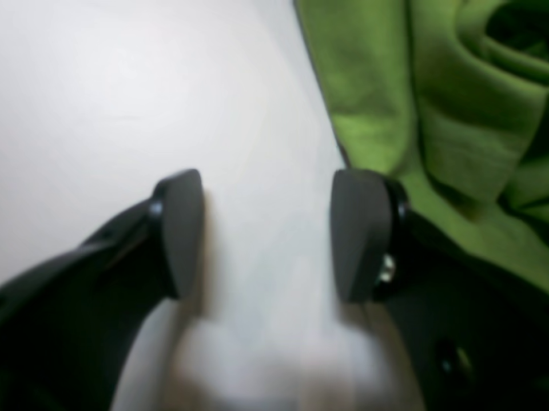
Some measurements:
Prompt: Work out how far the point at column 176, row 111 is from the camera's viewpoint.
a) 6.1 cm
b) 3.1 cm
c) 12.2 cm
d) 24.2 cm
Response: c

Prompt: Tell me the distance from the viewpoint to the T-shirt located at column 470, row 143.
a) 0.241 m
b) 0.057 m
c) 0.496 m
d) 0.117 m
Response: d

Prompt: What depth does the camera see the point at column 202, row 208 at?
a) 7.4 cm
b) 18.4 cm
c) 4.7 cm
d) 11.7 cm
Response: d

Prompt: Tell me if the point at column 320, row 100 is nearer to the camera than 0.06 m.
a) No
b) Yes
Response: a

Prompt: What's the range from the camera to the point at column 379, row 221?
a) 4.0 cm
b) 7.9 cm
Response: b

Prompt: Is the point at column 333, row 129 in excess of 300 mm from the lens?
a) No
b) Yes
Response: a

